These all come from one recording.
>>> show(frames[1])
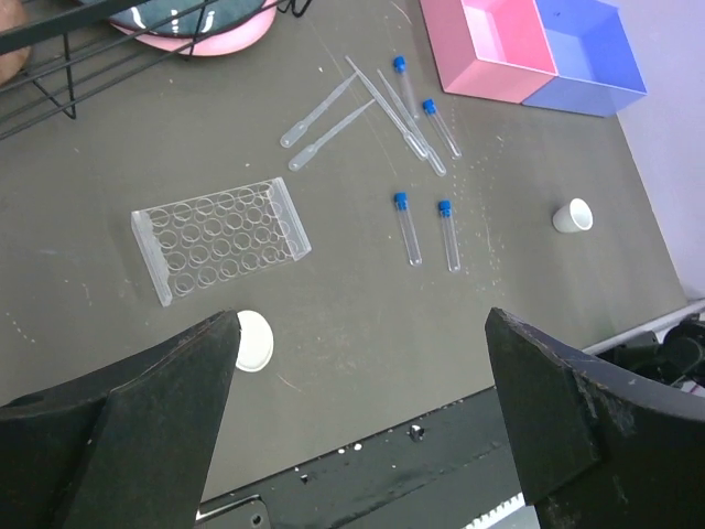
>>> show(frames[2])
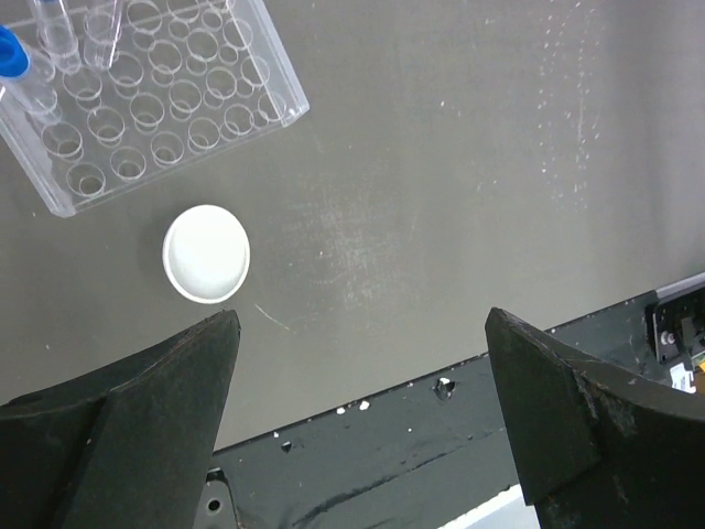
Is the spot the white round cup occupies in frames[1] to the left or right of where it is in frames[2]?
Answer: right
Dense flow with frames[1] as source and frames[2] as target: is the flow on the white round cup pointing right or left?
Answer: left
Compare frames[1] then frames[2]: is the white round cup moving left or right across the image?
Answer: left
